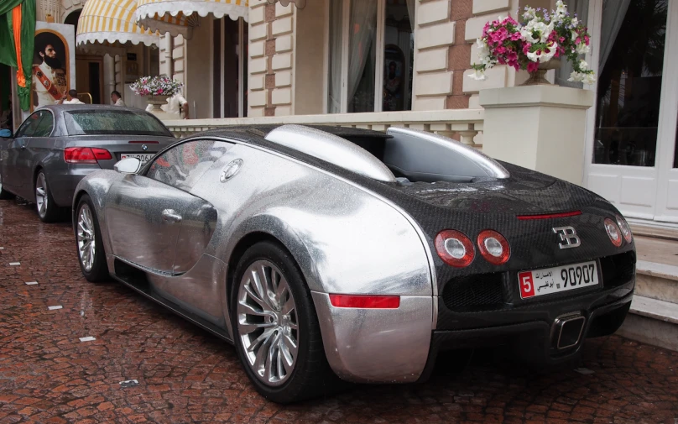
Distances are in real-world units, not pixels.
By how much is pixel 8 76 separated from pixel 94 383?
1037 inches

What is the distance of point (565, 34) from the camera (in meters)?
5.72

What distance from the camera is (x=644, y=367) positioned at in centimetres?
365

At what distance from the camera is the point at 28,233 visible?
7.41 metres

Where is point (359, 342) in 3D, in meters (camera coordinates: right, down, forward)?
(0.08, 0.52, 2.56)

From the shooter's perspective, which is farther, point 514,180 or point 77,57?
point 77,57

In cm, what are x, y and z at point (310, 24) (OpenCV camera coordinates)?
(-54, -347, 1205)

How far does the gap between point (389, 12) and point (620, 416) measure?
8883 mm

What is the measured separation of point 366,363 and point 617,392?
1.50m

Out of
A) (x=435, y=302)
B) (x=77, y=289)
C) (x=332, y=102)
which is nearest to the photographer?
(x=435, y=302)

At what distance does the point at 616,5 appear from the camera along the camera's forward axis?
7.10 m

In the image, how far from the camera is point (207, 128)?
12.6m

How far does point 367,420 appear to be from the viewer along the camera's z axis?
288 centimetres

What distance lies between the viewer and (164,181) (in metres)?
4.15

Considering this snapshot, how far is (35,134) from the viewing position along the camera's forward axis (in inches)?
338

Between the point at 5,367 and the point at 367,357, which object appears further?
the point at 5,367

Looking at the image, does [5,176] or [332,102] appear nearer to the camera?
[5,176]

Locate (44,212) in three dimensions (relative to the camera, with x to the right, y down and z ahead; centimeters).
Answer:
(-370, 0, 816)

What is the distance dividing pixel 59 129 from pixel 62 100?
30.9ft

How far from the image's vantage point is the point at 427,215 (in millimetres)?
2674

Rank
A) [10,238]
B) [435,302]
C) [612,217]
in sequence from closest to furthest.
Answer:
[435,302] → [612,217] → [10,238]

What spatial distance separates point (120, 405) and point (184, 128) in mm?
10615

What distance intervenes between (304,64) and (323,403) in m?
9.81
